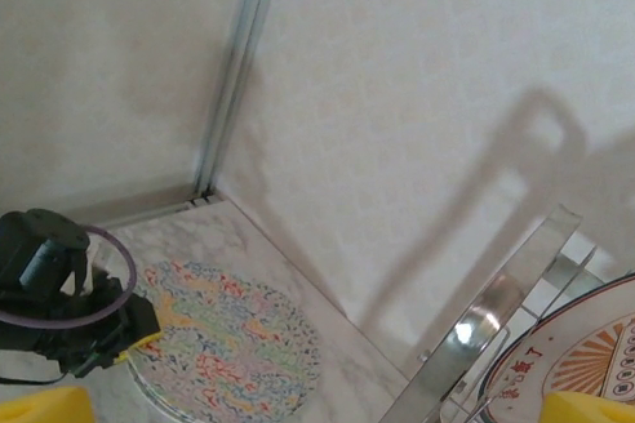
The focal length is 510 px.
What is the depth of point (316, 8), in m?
0.696
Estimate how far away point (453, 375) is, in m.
0.280
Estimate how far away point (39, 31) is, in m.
0.592
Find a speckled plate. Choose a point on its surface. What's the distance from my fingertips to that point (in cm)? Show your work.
Where the fingertips would meet: pixel (316, 415), depth ≈ 9.3 cm
Speckled plate: pixel (231, 366), depth ≈ 63.9 cm
Ahead = object depth − fingertip depth = 63.9 − 9.3 = 54.6 cm
Right of the fingertips ≈ -10.3 cm
Down from the fingertips ≈ 15.0 cm
Straight-line distance = √(ahead² + right² + down²) = √(54.6² + (-10.3)² + 15.0²) = 57.6 cm
